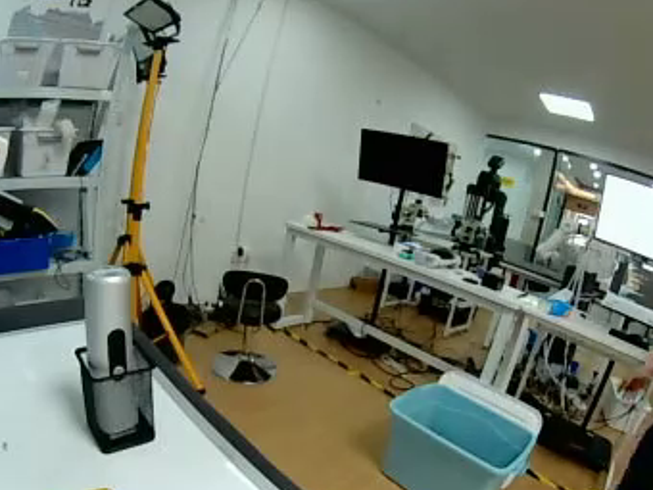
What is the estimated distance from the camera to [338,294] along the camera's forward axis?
385.2 centimetres

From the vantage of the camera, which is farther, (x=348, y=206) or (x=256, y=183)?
(x=348, y=206)

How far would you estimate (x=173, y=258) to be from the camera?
105.83 inches

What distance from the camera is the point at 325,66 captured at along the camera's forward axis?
3.274 m

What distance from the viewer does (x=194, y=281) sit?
9.356 ft

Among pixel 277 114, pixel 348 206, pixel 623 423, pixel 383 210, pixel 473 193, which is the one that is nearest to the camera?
pixel 623 423

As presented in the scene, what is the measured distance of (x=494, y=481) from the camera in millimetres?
1108

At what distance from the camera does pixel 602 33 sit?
87.64 inches

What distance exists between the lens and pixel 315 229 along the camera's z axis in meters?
2.646

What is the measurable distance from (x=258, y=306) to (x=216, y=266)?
3.902 feet

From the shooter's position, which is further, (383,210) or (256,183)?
(383,210)

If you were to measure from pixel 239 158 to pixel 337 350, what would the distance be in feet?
5.081

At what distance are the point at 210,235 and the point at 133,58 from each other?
1389 millimetres

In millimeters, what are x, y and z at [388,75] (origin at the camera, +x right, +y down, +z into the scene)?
(601, -1750, 3858)

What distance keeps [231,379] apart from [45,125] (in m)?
1.614

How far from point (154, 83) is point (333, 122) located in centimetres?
203.9

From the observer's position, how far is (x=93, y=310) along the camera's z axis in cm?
35.8

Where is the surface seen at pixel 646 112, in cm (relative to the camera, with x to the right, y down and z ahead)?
(318.3, -157.3, 304.8)

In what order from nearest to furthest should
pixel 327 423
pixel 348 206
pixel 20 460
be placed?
pixel 20 460 → pixel 327 423 → pixel 348 206

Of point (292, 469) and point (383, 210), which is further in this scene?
point (383, 210)

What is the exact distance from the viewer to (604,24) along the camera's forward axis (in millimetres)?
2100

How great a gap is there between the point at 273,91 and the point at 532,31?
7.061 feet

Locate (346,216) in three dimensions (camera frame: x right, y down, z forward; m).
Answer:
(0.190, -0.278, 3.874)
